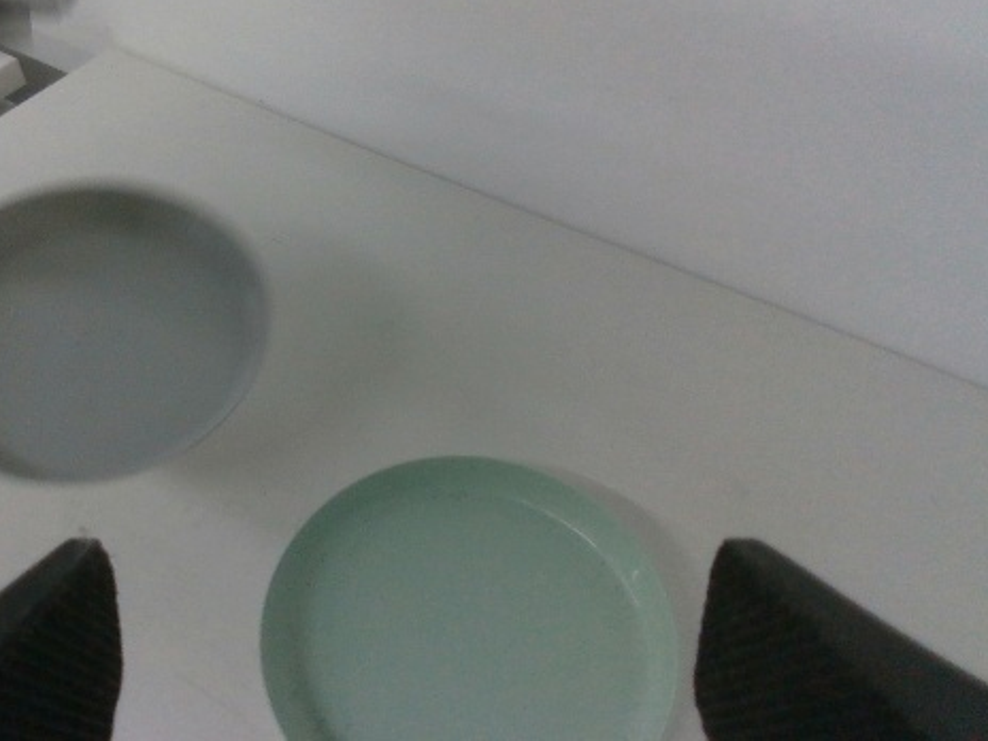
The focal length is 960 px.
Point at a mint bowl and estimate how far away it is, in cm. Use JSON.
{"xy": [469, 601], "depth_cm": 46.5}
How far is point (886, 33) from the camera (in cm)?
44.1
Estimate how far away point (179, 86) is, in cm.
78.5
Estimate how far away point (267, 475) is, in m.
0.523
